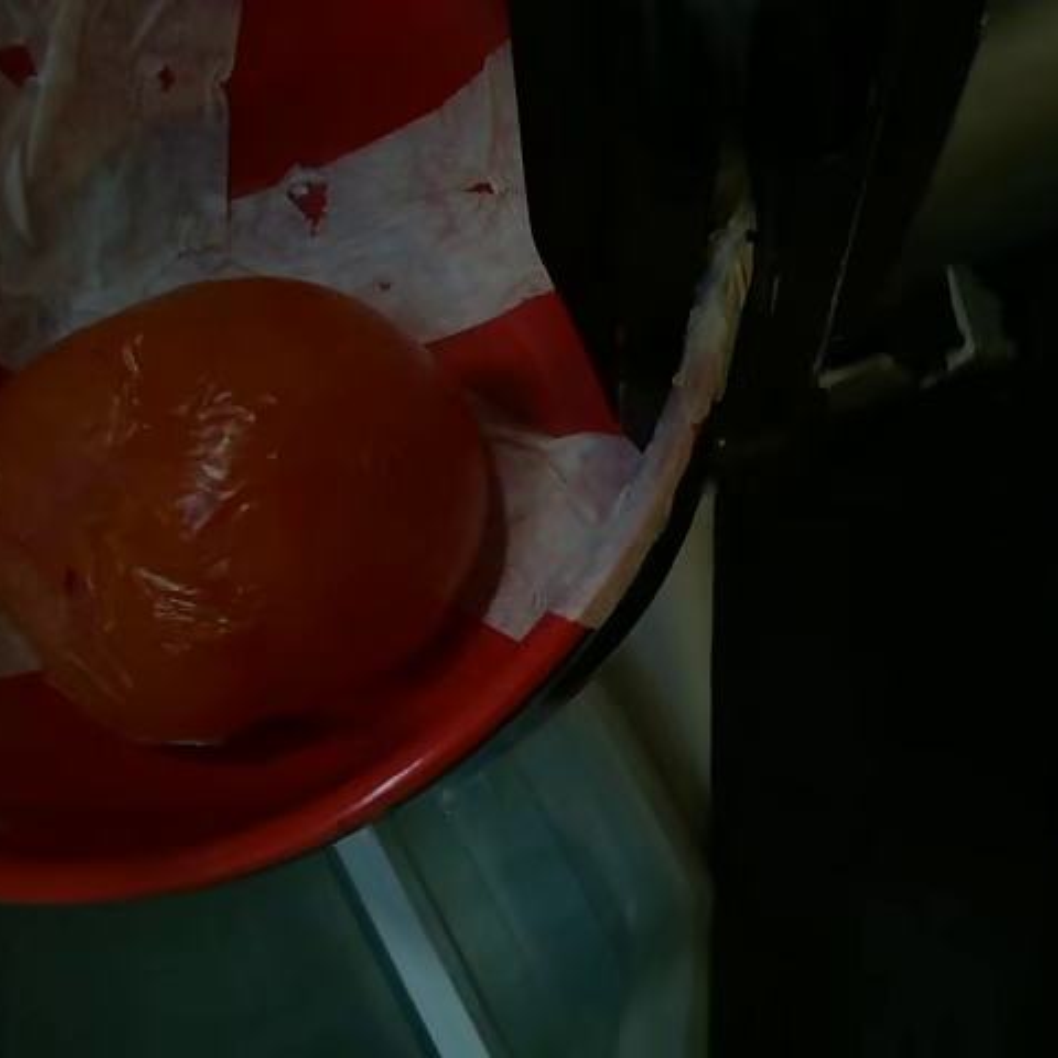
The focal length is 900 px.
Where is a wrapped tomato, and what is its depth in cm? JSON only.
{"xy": [221, 505], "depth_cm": 8.9}
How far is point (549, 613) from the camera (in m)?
0.08
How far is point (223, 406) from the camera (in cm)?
9.3
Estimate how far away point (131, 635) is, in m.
0.09
